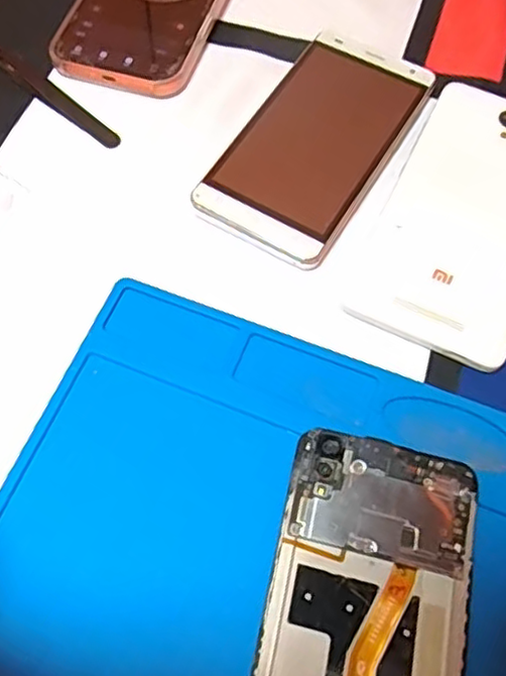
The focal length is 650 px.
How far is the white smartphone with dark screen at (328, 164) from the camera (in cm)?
33.8
